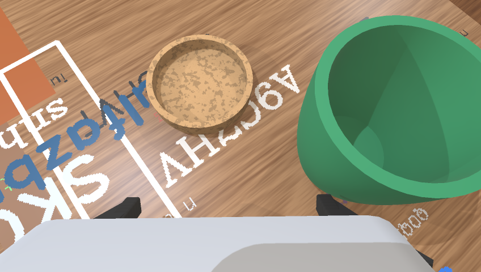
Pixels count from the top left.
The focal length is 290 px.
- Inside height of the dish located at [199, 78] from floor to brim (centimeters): 1 cm
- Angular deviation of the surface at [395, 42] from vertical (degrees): 1 deg
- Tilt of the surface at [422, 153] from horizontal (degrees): 81 deg
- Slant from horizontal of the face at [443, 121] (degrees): 86 deg
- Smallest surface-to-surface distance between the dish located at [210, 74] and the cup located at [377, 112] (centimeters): 3 cm
